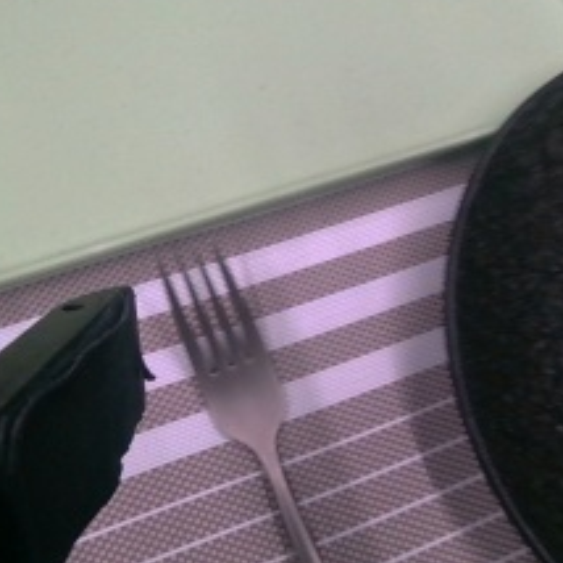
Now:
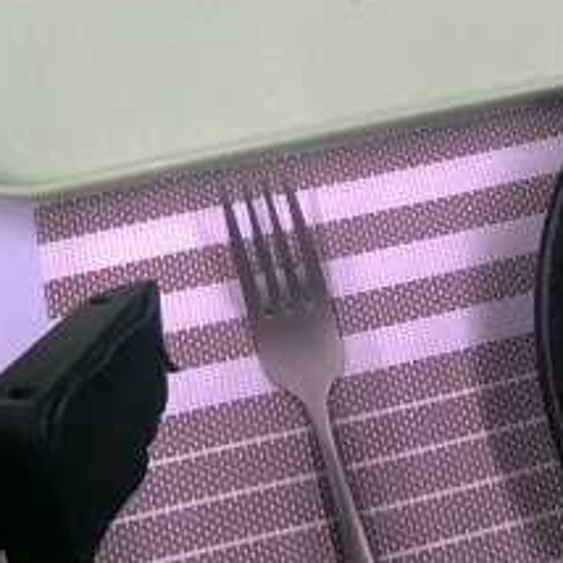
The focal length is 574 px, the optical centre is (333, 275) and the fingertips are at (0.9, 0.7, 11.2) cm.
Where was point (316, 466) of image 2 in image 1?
[270, 506]
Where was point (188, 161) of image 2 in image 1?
[127, 241]
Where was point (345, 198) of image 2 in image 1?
[272, 260]
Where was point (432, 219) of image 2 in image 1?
[352, 270]
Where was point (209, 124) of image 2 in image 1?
[142, 206]
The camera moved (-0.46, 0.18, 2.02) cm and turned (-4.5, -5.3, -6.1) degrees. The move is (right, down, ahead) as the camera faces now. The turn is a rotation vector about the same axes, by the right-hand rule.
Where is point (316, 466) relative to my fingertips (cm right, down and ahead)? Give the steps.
In image 1: (270, 506)
Lens distortion: small, but there's too little parallax to triangulate reliably
Estimated depth ≈ 15.9 cm
Right of the camera = (x − centre x) × depth / focal length = (316 − 333) × 15.9 / 574 = -0.5 cm
Down from the camera = (y − centre y) × depth / focal length = (466 − 275) × 15.9 / 574 = 5.3 cm
From the fingertips = (right, down, depth) − fingertips = (-0.5, 5.3, 15.9) − (0.9, 0.7, 11.2) = (-1.4, 4.6, 4.7) cm
Between the fingers? no
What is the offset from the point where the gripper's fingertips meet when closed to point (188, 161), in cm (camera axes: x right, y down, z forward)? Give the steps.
In image 1: (127, 241)
Lens distortion: small
Without the rotation = (127, 241) rotated by (4.5, 5.3, 6.1) degrees = (191, 179)
Shift in y = 179 − 161 = 18 px
Pixels from centre = 179 − 275 = -96 px
Depth = (focal length × move down − pixels from centre × move ahead) / shift = (574 × 0.18 − (-96) × 2.02) / 18 = (103.32 − (-193.92)) / 18 = 297.24 / 18 = 16.5 cm
Right of the camera = (x − centre x) × depth / focal length = (188 − 333) × 16.5 / 574 = -4.2 cm
Down from the camera = (y − centre y) × depth / focal length = (161 − 275) × 16.5 / 574 = -3.3 cm
From the fingertips = (right, down, depth) − fingertips = (-4.2, -3.3, 16.5) − (0.9, 0.7, 11.2) = (-5.1, -4.0, 5.3) cm
Between the fingers? no
